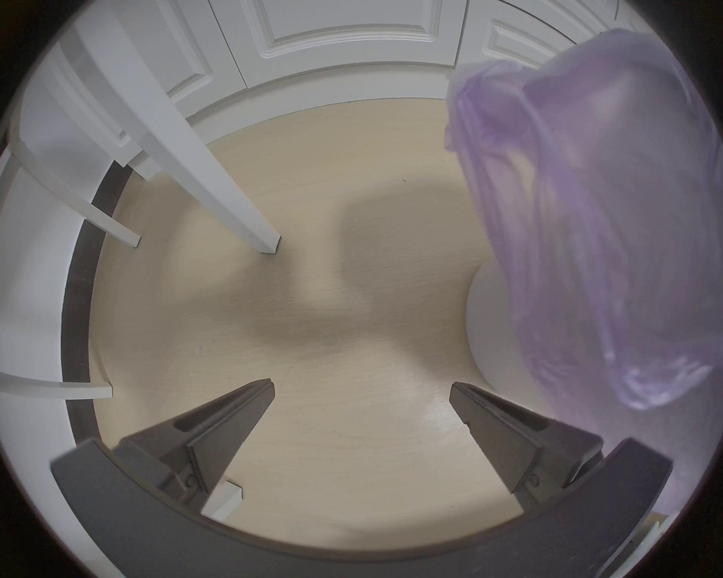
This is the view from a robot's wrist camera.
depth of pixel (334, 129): 287 millimeters.
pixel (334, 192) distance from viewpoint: 248 millimeters.
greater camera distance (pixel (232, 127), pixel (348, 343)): Pixel (232, 127).
